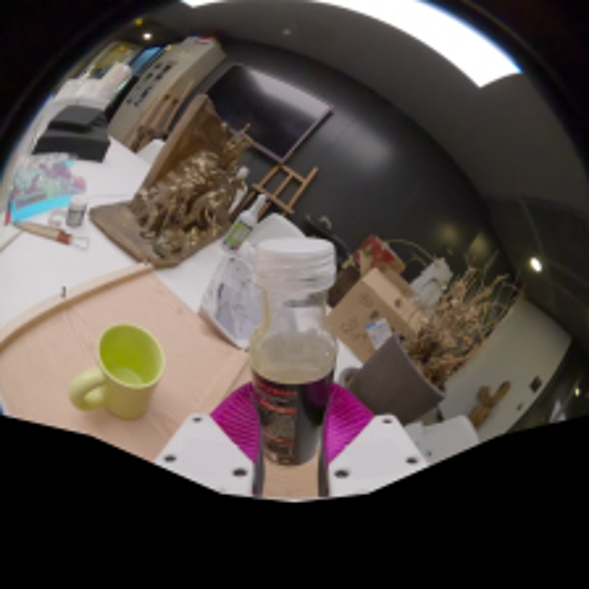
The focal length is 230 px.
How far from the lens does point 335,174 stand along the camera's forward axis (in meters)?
2.143

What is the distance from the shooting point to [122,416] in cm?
17.6

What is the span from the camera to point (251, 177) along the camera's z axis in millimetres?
2193

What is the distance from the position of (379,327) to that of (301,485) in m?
0.602

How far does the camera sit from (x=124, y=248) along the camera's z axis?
402 mm

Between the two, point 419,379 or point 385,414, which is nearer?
point 419,379

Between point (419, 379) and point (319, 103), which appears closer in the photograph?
point (419, 379)

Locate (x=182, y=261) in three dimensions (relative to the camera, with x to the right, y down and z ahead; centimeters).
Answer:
(-28.8, -8.0, 53.1)

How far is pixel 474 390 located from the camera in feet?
9.087

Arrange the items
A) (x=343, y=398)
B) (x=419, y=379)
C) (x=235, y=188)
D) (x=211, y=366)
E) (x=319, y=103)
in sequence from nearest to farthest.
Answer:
(x=343, y=398) < (x=211, y=366) < (x=419, y=379) < (x=235, y=188) < (x=319, y=103)

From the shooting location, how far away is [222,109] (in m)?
1.858

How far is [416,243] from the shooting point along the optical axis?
228.0cm

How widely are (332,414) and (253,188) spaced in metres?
2.434

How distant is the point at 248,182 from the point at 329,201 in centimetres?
88.5

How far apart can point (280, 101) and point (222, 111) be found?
0.666 m

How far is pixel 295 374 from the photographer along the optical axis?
0.094 m

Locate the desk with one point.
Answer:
(67, 329)

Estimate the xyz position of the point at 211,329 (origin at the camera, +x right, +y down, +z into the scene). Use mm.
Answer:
(-166, 72, 428)
